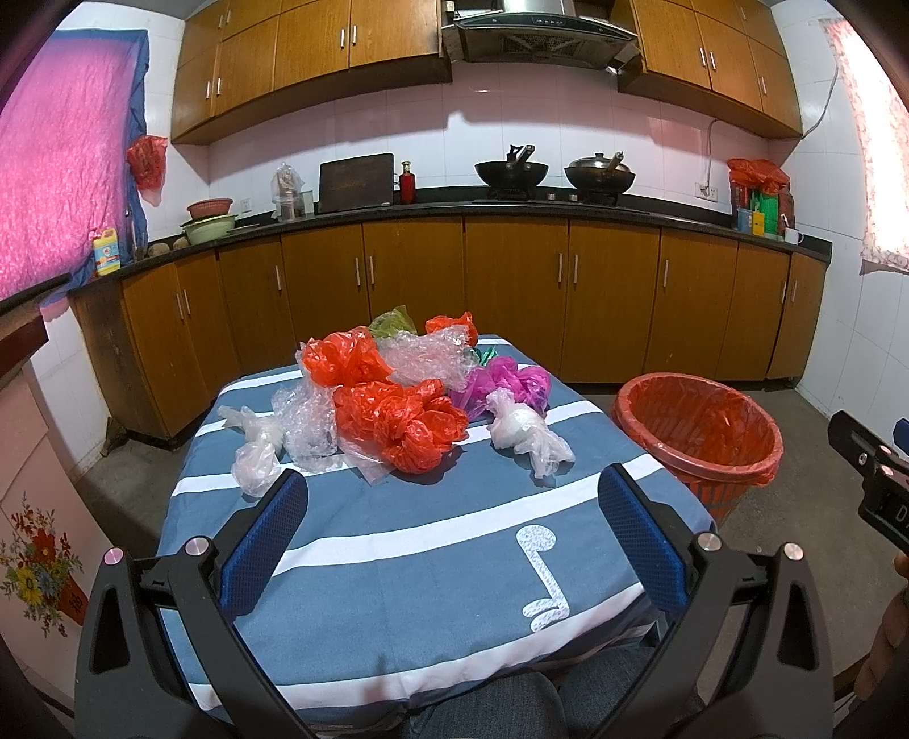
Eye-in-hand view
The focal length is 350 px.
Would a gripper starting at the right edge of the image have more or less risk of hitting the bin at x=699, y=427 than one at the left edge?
more

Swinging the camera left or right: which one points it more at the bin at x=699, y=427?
right

